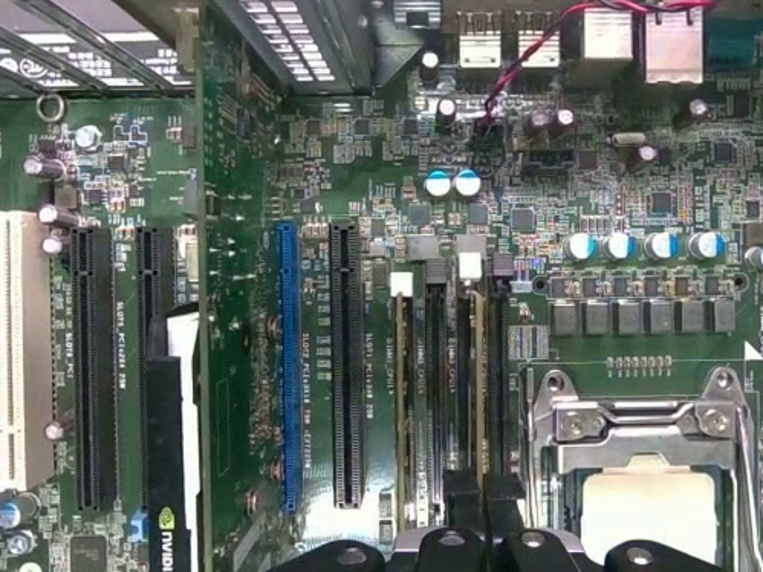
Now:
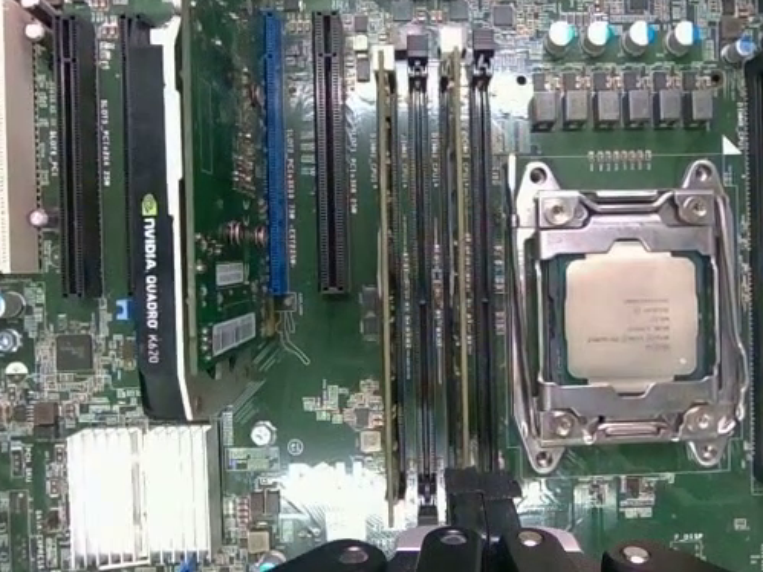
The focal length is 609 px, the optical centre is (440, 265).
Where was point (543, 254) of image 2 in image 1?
[560, 468]
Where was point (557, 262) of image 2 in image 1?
[574, 476]
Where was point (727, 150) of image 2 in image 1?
[749, 356]
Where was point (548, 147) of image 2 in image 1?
[566, 353]
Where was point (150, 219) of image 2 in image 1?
[167, 532]
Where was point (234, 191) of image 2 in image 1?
[251, 456]
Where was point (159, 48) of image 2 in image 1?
[177, 361]
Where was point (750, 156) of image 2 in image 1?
out of view
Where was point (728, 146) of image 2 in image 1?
[750, 351]
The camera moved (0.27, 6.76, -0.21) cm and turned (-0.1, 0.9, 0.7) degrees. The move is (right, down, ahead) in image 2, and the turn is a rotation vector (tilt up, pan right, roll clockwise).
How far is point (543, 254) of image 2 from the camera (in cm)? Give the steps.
Match in image 1: (560, 468)
Lens distortion: small
Corrected for the turn = (560, 468) rotated by (0.1, -0.9, -0.7) degrees = (552, 465)
Shift in y = 465 - 254 = 211 px
Pixels from centre = 465 - 265 = 200 px
Depth = (focal length * move down - pixels from centre * move ahead) / shift = (609 * 6.76 - 200 * (-0.21)) / 211 = (4116.84 - (-42)) / 211 = 4158.84 / 211 = 19.7 cm
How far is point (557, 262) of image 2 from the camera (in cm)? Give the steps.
Match in image 1: (574, 476)
Lens distortion: small
Corrected for the turn = (574, 476) rotated by (0.1, -0.9, -0.7) degrees = (566, 473)
Shift in y = 473 - 262 = 211 px
Pixels from centre = 473 - 265 = 208 px
Depth = (focal length * move down - pixels from centre * move ahead) / shift = (609 * 6.76 - 208 * (-0.21)) / 211 = (4116.84 - (-43.68)) / 211 = 4160.52 / 211 = 19.7 cm
